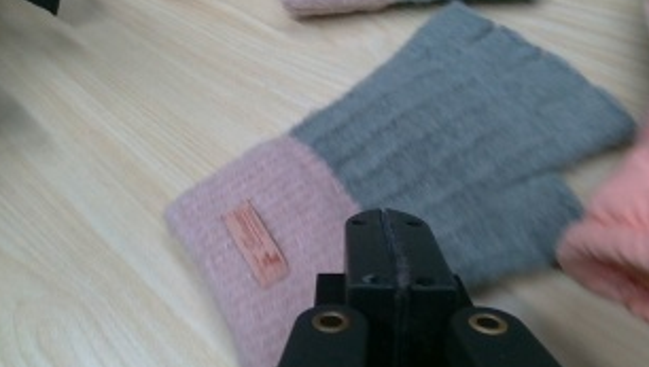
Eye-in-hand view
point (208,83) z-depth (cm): 21.8
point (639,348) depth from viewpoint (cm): 12.5
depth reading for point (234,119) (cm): 20.2
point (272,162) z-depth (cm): 16.4
